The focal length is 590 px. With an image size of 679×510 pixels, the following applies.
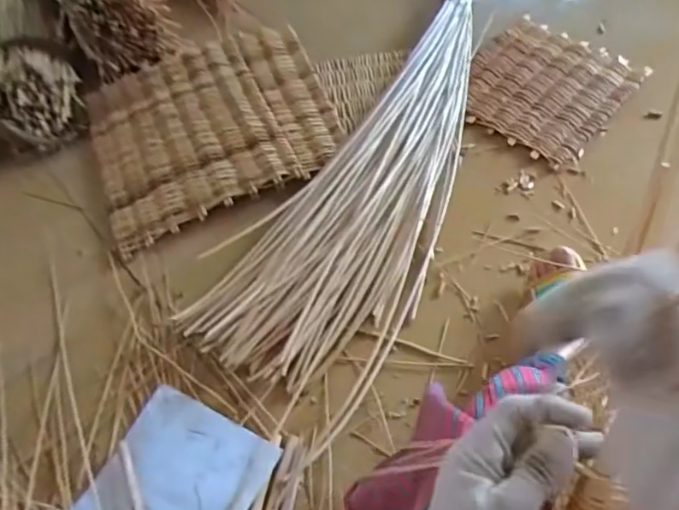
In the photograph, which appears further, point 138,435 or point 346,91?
point 346,91

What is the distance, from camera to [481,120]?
1.132 m

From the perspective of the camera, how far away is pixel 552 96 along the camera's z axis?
1.142 m

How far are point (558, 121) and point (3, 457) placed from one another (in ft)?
3.496

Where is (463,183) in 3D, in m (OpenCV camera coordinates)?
(0.226, -0.130, 1.066)

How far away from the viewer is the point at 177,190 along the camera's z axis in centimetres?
106.6

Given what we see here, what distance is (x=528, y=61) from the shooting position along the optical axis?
1199 mm

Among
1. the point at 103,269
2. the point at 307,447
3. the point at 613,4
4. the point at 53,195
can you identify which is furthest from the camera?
the point at 613,4

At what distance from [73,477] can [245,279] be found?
0.371m

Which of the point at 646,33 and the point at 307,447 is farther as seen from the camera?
the point at 646,33

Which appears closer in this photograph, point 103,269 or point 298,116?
point 103,269

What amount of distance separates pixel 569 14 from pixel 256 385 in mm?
1043

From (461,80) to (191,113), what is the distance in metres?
0.535

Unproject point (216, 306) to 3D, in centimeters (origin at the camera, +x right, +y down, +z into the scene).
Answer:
(-19.3, 8.1, 92.1)

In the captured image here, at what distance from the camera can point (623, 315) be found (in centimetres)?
20.9

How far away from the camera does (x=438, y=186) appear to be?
1039 mm

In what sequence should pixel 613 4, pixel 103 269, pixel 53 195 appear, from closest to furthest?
pixel 103 269 < pixel 53 195 < pixel 613 4

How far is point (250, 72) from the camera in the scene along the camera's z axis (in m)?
1.196

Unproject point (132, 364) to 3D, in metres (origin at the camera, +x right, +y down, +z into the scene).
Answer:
(-0.323, 0.172, 0.916)

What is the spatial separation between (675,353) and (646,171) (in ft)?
3.146

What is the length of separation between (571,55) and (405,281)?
2.059 ft

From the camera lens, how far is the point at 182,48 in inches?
50.11

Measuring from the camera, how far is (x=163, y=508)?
2.547ft
